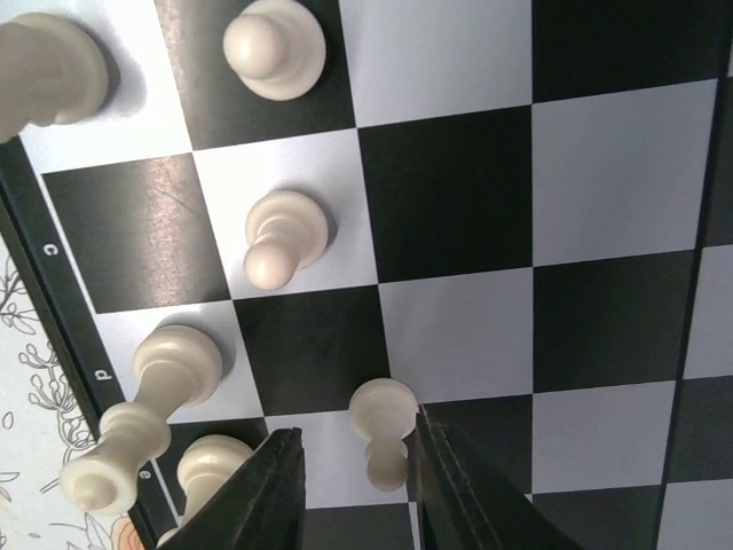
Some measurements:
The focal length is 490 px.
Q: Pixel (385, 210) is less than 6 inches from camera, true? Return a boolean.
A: True
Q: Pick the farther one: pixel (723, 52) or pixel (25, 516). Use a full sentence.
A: Between pixel (723, 52) and pixel (25, 516), the greater distance from the camera belongs to pixel (25, 516).
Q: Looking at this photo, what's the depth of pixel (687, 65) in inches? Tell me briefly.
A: The distance from the camera to pixel (687, 65) is 3.3 inches.
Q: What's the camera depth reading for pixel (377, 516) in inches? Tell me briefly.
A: The camera's distance to pixel (377, 516) comes out to 5.1 inches.
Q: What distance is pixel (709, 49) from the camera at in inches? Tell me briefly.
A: The distance between the lens and pixel (709, 49) is 3.3 inches.
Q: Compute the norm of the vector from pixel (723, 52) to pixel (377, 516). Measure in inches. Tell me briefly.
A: Pixel (723, 52) and pixel (377, 516) sit about 5.0 inches from each other.
